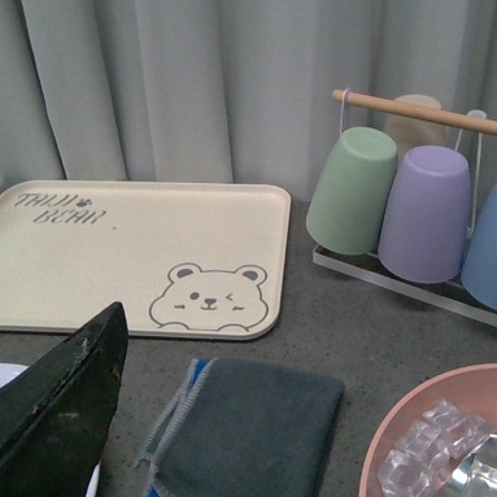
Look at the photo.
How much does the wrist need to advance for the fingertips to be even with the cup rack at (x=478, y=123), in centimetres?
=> 38.4 cm
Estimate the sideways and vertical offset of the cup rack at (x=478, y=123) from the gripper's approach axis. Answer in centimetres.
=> 17.3 cm right; 11.3 cm down
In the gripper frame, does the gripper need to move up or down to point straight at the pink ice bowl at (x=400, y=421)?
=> down
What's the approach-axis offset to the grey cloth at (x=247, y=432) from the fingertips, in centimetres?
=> 16.7 cm
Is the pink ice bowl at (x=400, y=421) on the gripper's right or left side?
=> right
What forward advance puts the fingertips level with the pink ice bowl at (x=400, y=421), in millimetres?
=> 128 mm
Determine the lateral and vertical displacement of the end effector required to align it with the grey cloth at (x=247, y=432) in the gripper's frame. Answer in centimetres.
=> 3.7 cm left; 27.0 cm down
